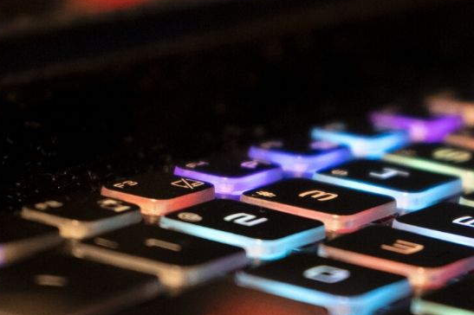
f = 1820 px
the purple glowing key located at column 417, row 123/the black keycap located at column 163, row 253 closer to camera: the black keycap
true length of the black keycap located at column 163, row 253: 1.7 cm
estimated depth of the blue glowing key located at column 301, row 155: 21.4 cm
